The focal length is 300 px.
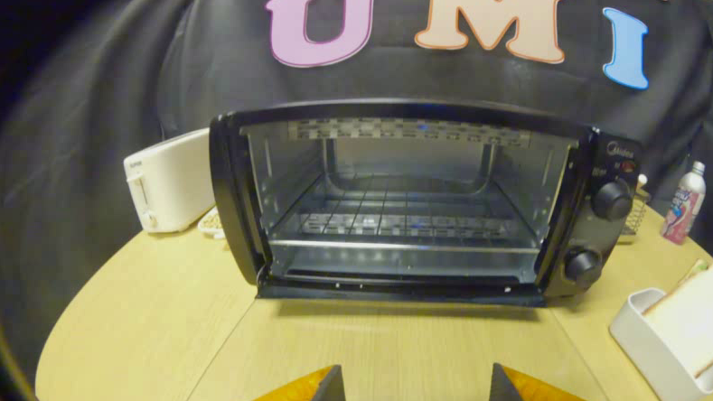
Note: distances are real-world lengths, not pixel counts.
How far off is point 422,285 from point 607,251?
0.179 meters

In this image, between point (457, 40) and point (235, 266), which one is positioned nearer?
point (235, 266)

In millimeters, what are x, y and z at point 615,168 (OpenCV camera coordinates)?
(191, -41, 162)

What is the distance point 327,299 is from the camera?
0.787 feet

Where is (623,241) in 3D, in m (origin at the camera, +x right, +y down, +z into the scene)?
(0.428, 0.054, 0.332)

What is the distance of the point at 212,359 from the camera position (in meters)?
0.204

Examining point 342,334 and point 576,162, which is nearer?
point 576,162

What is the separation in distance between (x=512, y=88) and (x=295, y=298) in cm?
65.9

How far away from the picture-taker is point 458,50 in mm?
561

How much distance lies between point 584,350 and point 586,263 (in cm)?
9.6

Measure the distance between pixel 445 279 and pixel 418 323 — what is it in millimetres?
52

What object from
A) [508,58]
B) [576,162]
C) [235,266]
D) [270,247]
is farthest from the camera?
[508,58]

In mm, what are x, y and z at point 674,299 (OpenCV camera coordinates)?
(300, 91, 142)

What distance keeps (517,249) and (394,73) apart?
1.806ft

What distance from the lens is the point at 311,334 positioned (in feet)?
0.752

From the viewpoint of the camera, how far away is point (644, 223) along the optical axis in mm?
396

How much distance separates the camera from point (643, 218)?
42.2 cm

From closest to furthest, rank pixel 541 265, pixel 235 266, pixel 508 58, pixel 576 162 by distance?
pixel 576 162, pixel 541 265, pixel 235 266, pixel 508 58

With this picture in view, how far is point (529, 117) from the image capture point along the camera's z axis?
16.7 centimetres

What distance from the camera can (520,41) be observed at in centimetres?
51.8

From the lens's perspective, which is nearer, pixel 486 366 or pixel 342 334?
pixel 486 366

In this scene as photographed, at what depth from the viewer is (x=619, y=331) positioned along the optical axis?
16.8 cm

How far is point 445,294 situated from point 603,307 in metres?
0.191
